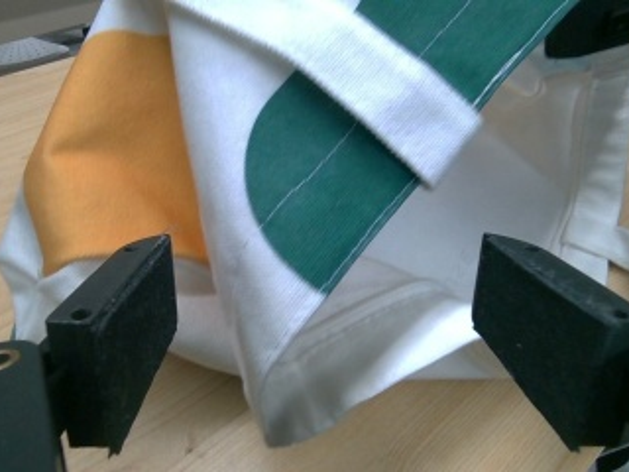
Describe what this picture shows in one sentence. A crumpled white fabric bag with green and orange areas lies on a light wooden surface between two black gripper jaws.
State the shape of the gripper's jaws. The jaws are blocky and roughly rectangular.
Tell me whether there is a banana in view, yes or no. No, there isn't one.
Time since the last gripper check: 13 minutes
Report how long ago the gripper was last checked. The gripper was last checked 13 minutes ago.
Which sits in front relative to the camera, pixel column 596, row 421 or the white strap seen at column 356, row 79? Reply in plain English. Of pixel column 596, row 421 and the white strap seen at column 356, row 79, the camera is closer to pixel column 596, row 421.
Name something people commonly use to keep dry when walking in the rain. An umbrella.
